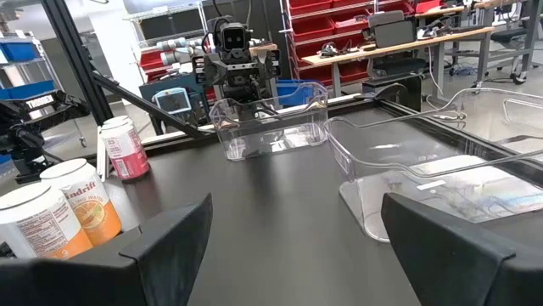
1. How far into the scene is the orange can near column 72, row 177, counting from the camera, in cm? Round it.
36cm from the camera.
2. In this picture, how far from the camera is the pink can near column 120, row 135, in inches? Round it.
It's about 23in away.
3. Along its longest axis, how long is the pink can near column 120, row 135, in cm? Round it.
Around 14cm, longest side.
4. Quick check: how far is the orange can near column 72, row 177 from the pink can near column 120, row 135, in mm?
Straight line: 239mm.
